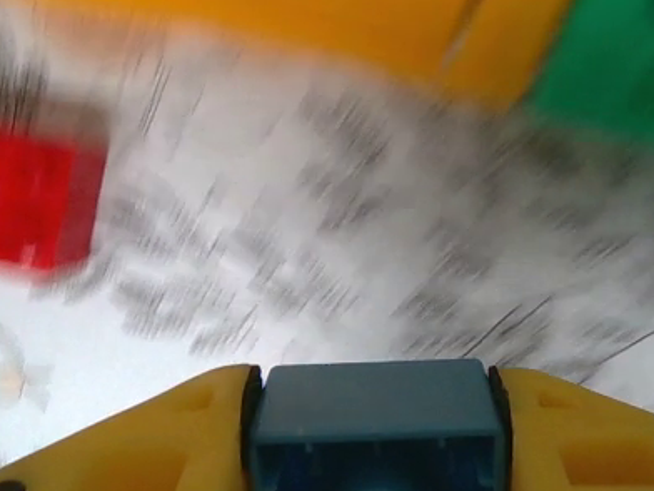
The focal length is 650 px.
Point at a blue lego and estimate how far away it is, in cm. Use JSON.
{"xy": [374, 460], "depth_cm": 7.5}
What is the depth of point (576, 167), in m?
0.16
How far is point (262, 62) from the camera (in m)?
0.16
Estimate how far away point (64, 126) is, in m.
0.17
